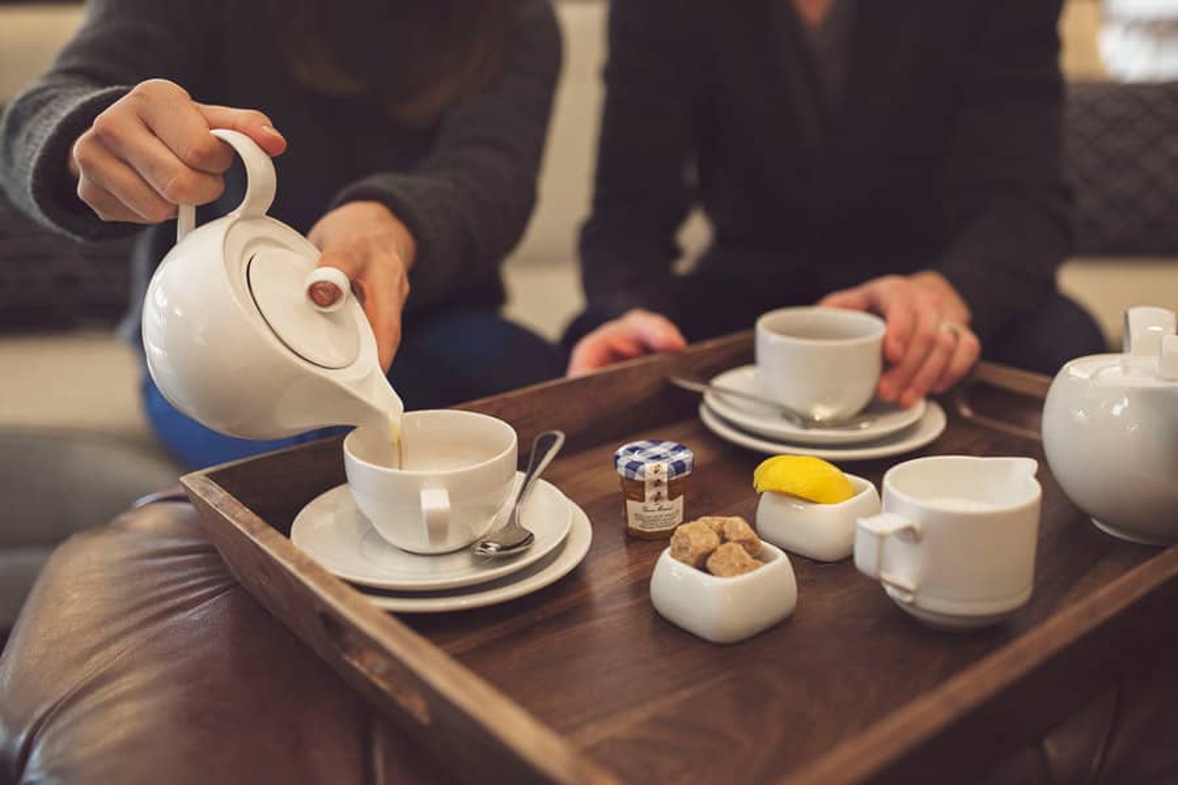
[request] Please check if the white teapot at pixel (258, 326)'s width goes beyond 60 mm.
[reply] Yes.
[request] Let me know the depth of the white teapot at pixel (258, 326).
[reply] 832 mm.
[request] Tell me which of the spoon on saucer at pixel (779, 407) and the white saucer at pixel (416, 571) is more distant from the lens.
[reply] The spoon on saucer.
[request] Length of the spoon on saucer at pixel (779, 407) (longest side)?
[reply] 136 mm.
